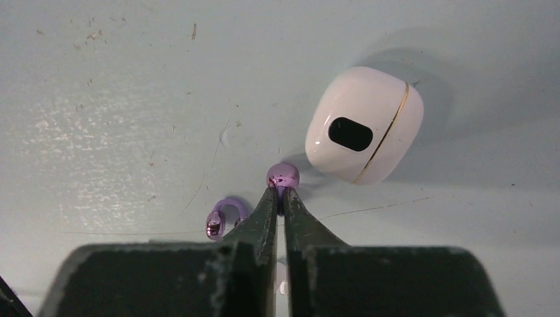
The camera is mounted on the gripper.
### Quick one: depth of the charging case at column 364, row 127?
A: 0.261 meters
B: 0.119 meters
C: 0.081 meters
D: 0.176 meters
B

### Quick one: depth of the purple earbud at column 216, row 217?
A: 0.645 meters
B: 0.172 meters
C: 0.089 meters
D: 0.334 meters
B

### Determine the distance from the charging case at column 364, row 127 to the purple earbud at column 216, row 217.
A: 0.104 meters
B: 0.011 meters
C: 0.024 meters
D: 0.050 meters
A

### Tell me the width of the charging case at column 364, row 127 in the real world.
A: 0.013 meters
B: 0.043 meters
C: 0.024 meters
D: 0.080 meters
B

